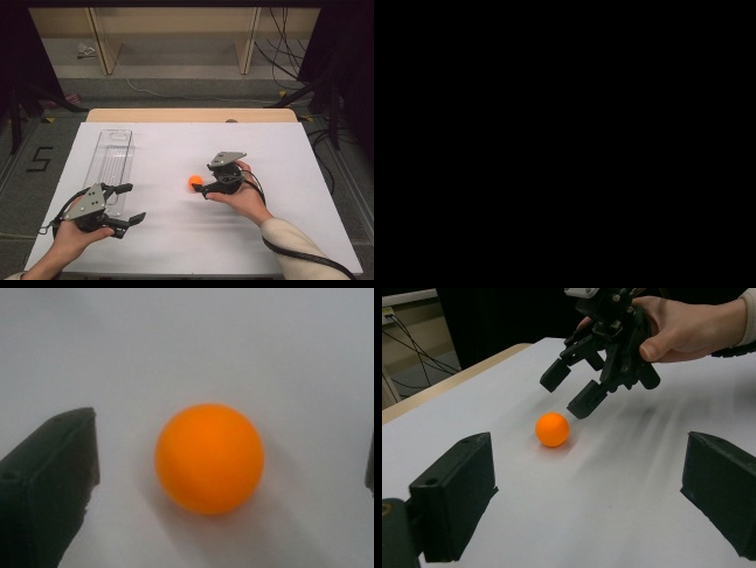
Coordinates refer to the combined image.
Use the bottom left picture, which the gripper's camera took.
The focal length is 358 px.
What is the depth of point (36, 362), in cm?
19.3
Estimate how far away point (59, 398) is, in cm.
17.8
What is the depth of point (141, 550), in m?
0.14
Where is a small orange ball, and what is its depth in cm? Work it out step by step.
Position in the image: (209, 457)
Opposite edges: (209, 403), (209, 514)
Apparent span = 514 - 403 = 111 px
True span ≈ 3.9 cm
Depth = focal length · true span / apparent span = 358 · 3.9 / 111 = 12.6 cm
